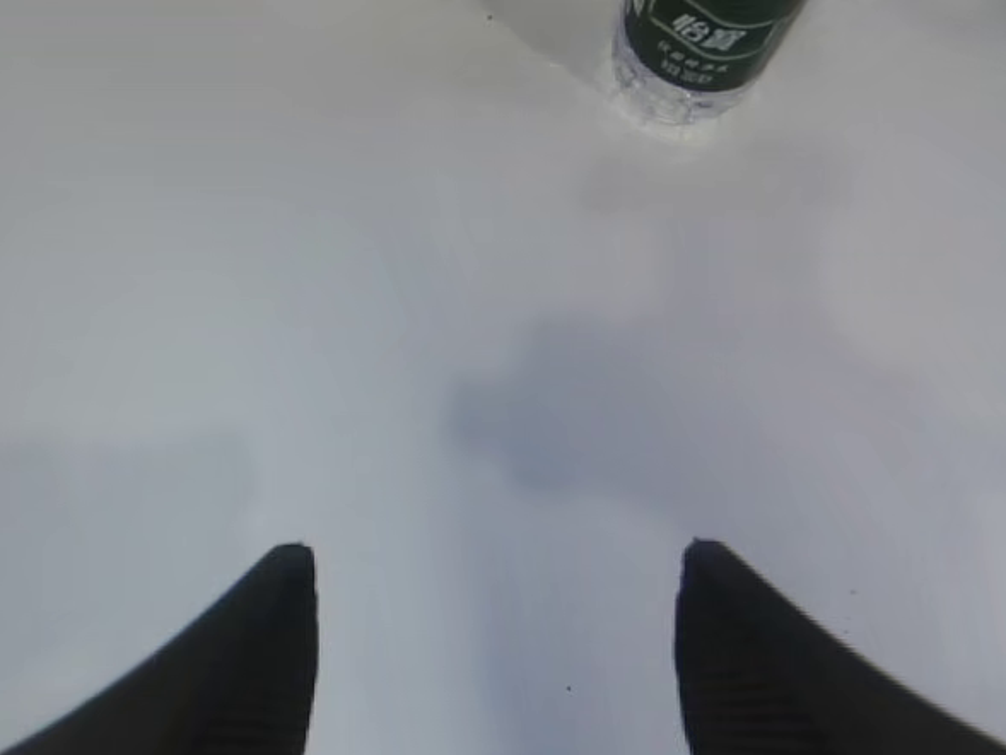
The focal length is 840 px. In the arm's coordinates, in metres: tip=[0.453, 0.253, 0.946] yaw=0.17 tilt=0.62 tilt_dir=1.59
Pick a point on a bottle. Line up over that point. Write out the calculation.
Bottle: pixel (689, 55)
Where the gripper would land: (438, 595)
Error right in the image ≈ 0.081 m
Error up in the image ≈ 0.183 m
Image right, in the arm's axes = (cos(yaw), sin(yaw)) = (cos(0.17), sin(0.17)) = (0.986, 0.169)
Image up, in the arm's axes = (-sin(yaw), cos(yaw)) = (-0.169, 0.986)
Move = error right × image right + error up × image up = 0.081 × (0.986, 0.169) + 0.183 × (-0.169, 0.986) = (0.049, 0.194) m
Target = tip + move = (0.453, 0.253) + (0.049, 0.194) = (0.502, 0.447) m
Distance to move = √(0.049² + 0.194²) = 0.200 m
Lined up before the move (within 0.02 m)? 0.200 ≥ 0.02, so no
